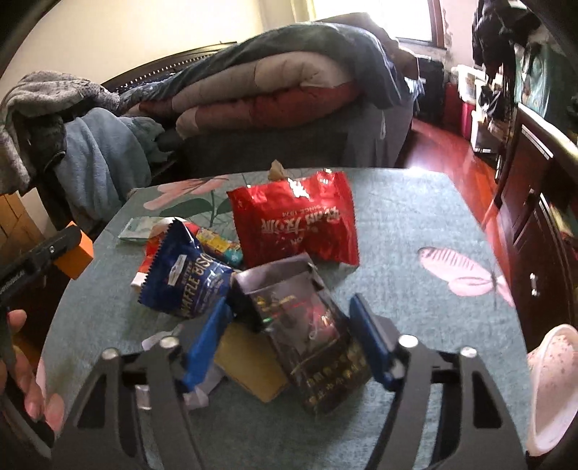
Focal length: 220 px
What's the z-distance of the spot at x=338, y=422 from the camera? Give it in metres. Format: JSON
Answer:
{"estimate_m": 0.100}
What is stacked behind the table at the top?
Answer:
Folded blankets or bedding
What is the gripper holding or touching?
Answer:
A dark packet, between its jaws
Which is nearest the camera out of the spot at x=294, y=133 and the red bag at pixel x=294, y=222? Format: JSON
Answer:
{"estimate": "red bag at pixel x=294, y=222"}
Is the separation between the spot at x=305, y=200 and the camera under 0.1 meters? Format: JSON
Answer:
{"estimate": false}
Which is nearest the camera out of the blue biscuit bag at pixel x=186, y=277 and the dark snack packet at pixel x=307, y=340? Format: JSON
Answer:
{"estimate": "dark snack packet"}
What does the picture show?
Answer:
A gripper reaches over a grey table with a pile of colourful snack packets, in a room with folded bedding behind.
